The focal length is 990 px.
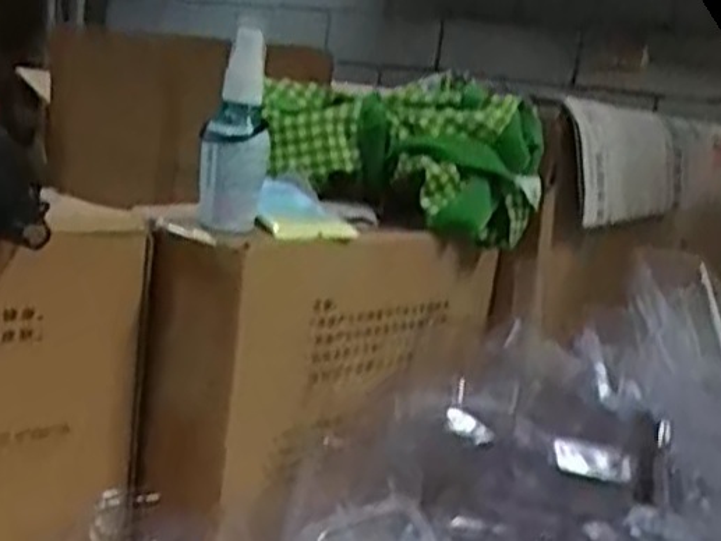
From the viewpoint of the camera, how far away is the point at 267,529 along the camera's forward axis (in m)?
0.583

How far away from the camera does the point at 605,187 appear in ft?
2.460

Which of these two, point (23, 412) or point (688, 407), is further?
point (688, 407)

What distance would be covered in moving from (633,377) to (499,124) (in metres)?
0.193

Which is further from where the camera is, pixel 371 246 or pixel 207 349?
pixel 371 246

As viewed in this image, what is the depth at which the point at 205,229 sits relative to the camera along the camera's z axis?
22.84 inches

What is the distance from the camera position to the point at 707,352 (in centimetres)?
65.5

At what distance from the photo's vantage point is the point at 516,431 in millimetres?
701

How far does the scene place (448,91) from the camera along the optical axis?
723 mm

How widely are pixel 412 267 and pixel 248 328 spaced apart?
16.0 centimetres

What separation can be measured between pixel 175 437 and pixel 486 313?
0.925ft

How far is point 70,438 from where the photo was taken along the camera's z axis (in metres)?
0.554

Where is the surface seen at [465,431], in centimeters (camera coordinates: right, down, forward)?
(6.8, 10.5, 64.8)

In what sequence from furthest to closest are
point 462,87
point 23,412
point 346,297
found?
point 462,87 → point 346,297 → point 23,412

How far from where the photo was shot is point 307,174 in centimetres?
70.2

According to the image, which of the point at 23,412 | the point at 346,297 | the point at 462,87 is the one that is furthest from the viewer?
the point at 462,87

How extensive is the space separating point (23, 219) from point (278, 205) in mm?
168

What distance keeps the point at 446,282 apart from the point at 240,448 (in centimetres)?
21.8

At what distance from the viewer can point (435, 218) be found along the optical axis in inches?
26.70

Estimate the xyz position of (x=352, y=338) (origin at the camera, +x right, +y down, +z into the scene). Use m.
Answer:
(-0.005, 0.043, 0.631)

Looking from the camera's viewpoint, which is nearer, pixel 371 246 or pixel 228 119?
pixel 228 119

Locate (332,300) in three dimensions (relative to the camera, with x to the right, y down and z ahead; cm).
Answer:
(-1.7, 1.8, 60.8)

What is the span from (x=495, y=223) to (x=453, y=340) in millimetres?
96
